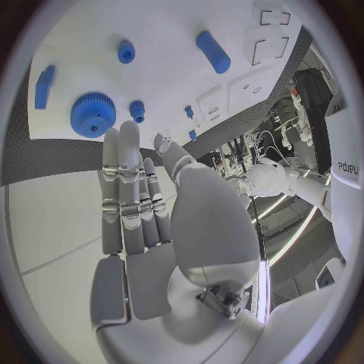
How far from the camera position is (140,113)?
0.411 feet

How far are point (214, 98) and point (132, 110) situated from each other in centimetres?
15.6

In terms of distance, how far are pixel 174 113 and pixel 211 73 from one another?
91 mm

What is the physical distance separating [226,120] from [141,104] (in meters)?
0.299

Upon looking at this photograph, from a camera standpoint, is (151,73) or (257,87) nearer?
(151,73)

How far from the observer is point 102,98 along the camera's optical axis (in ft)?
0.274

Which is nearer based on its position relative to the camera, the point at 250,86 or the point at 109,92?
the point at 109,92

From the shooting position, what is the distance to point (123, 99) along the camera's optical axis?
0.107 metres

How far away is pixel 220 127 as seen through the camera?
361mm

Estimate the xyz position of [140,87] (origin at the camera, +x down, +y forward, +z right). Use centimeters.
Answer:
(-9.6, 10.3, -5.0)

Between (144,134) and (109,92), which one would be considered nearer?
(109,92)

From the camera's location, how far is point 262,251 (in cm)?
50.4

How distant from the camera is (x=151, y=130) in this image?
205mm

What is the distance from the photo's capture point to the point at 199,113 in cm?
21.6

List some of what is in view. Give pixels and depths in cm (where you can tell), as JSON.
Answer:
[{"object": "blue gear", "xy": [92, 113]}, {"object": "small blue peg", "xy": [137, 112], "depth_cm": 12.3}]

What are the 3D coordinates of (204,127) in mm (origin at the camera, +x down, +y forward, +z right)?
(-137, 301, 79)

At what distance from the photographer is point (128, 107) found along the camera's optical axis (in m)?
0.124

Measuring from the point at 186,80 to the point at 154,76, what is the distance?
5.1 cm
